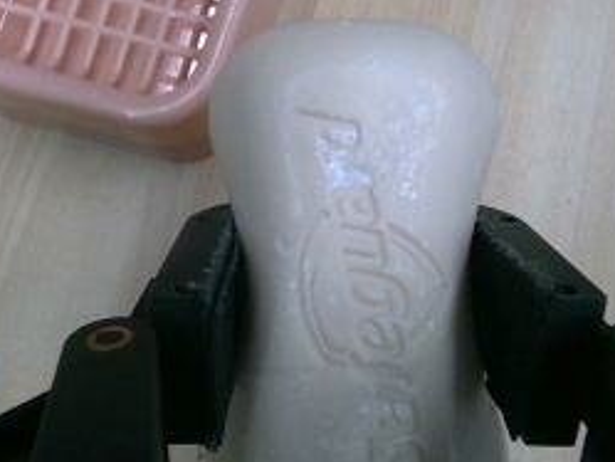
Query: Next: point [401, 107] or the dish seen at [77, 1], which is closer to the camera?
Result: point [401, 107]
Query: I need to know: is point [28, 270] nearer the camera than point [191, 376] is? Write 1 for yes and 0 for no.
Result: 0
Query: Compared with point [475, 72], is point [584, 179] closer to the camera? Write 1 for yes and 0 for no.
Result: 0
